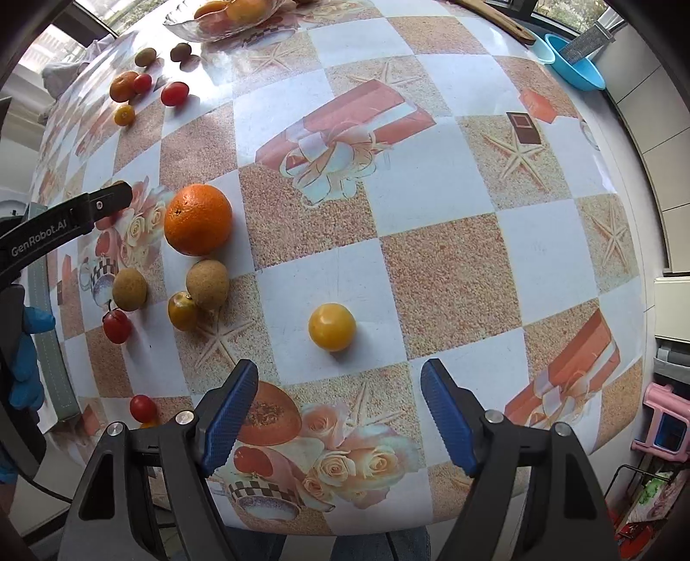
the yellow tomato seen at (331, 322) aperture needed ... 22 millimeters.
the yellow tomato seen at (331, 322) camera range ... 115 millimeters.
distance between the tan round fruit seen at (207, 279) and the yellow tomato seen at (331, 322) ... 64 millimeters.
